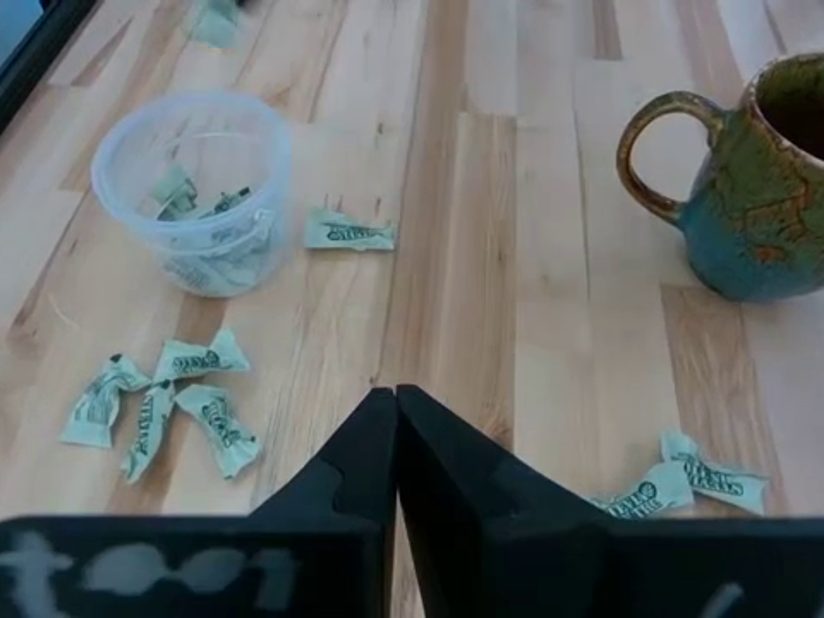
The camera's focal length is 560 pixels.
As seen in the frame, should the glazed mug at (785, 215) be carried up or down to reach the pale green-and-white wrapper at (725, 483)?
down
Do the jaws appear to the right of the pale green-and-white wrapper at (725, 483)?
Nope
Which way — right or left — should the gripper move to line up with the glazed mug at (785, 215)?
right
